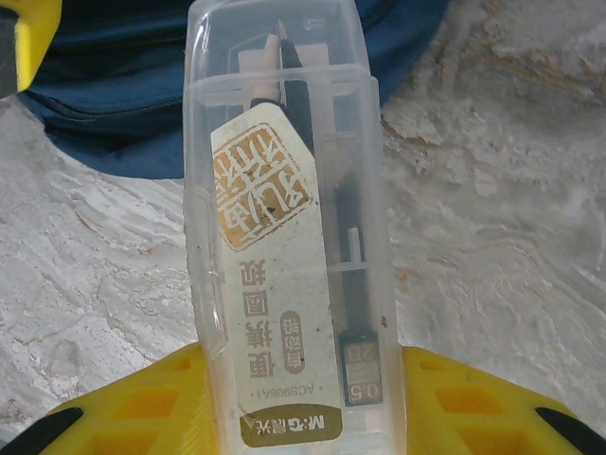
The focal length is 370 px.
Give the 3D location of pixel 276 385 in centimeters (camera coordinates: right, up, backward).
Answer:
(-0.6, -3.3, -7.6)

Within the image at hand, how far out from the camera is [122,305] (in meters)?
0.276

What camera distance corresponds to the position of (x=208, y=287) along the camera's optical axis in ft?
0.263

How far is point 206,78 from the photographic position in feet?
0.278

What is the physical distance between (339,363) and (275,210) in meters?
0.035

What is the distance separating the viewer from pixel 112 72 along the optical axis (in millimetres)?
187

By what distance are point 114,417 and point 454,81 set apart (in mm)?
227

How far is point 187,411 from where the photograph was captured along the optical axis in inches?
2.48

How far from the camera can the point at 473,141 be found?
21.2cm

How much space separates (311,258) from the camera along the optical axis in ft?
0.259

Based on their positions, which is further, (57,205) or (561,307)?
(57,205)

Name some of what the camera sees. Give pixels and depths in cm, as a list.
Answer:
- backpack (104, 95): 19.1 cm

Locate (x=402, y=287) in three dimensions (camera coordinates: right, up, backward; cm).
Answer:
(5.9, -3.6, -22.1)

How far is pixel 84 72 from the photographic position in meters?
0.190

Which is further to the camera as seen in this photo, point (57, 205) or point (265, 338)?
point (57, 205)

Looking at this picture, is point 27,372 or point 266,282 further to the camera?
point 27,372

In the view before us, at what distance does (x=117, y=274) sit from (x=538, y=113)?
298 millimetres

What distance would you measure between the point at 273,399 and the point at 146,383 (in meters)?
0.026
